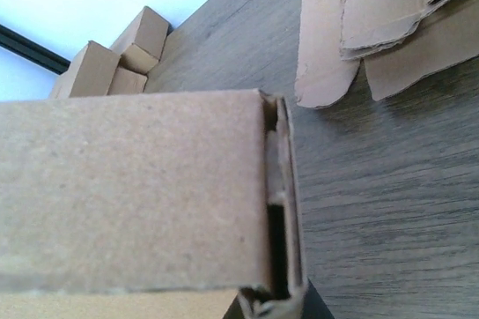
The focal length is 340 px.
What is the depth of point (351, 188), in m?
0.220
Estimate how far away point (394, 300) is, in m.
0.176
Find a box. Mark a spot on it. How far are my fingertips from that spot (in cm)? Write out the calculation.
Where the fingertips would meet: at (277, 294), depth ≈ 9.5 cm
Box: at (139, 46), depth ≈ 57.6 cm
Ahead = object depth − fingertip depth = 57.6 − 9.5 = 48.1 cm
Right of the fingertips ≈ -22.5 cm
Down from the fingertips ≈ -24.3 cm
Distance = √(ahead² + right² + down²) = √(48.1² + (-22.5)² + (-24.3)²) = 58.4 cm
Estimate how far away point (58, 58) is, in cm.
73.9
